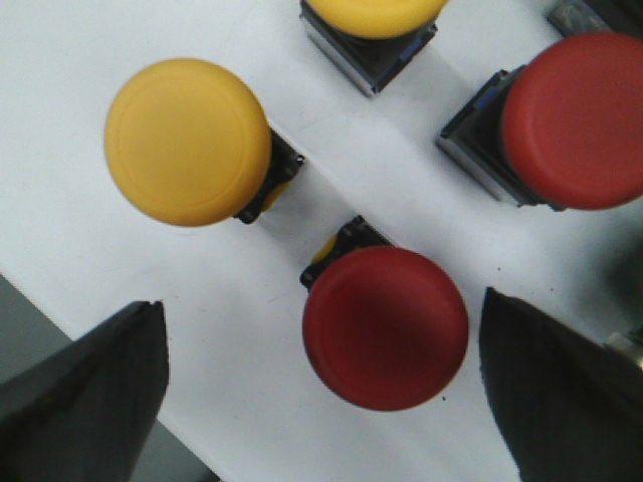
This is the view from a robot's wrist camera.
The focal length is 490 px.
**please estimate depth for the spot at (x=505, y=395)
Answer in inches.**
It's about 4.1 inches away.

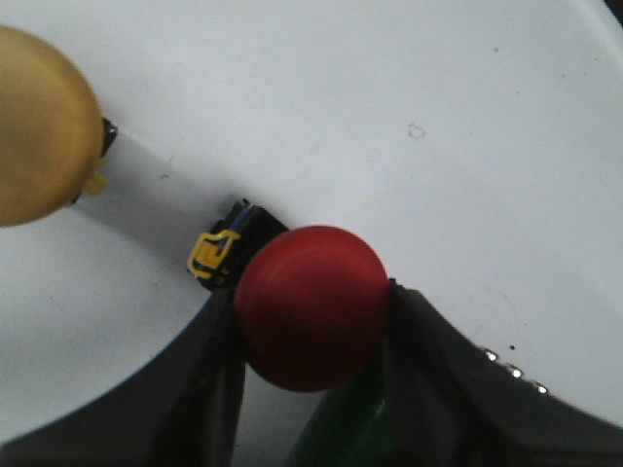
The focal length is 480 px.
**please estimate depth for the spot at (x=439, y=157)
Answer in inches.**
It's about 8.6 inches away.

